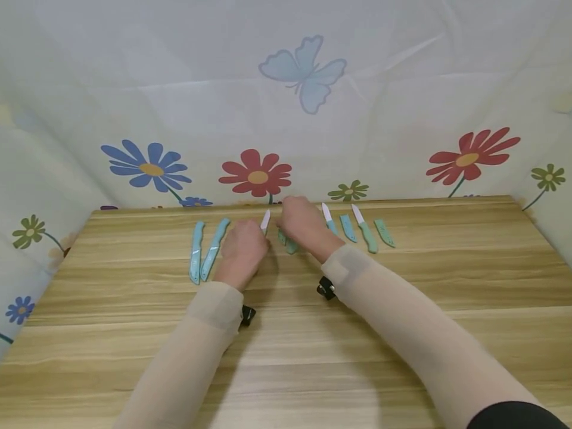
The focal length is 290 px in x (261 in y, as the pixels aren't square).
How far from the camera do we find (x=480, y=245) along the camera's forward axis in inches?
23.30

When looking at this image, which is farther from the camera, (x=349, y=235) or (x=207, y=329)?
(x=349, y=235)

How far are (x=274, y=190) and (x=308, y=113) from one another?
0.717 feet

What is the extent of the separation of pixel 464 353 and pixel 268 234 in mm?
409

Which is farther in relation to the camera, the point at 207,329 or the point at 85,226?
the point at 85,226

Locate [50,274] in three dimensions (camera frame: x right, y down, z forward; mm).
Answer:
(-477, 134, 596)

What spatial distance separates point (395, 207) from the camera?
68.1cm

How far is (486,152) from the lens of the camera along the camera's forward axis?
22.46 inches

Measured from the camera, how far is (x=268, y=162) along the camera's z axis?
57.1 centimetres

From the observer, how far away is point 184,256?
601mm

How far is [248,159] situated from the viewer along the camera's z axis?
0.565 m

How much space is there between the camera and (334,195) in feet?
2.220

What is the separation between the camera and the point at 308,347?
0.450 m

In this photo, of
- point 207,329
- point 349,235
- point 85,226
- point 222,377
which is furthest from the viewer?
point 85,226

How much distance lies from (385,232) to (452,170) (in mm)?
202

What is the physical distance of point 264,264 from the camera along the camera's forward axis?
0.586 meters

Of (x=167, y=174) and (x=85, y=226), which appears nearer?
(x=167, y=174)

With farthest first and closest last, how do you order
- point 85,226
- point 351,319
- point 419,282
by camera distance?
point 85,226 > point 419,282 > point 351,319

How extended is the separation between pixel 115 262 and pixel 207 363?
0.351 m

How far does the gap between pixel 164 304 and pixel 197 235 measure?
0.169m

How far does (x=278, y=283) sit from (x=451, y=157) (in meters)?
0.439

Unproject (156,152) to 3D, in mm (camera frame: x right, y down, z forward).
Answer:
(-236, -126, 536)

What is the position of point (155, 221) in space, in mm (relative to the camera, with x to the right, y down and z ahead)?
(-302, 17, 680)
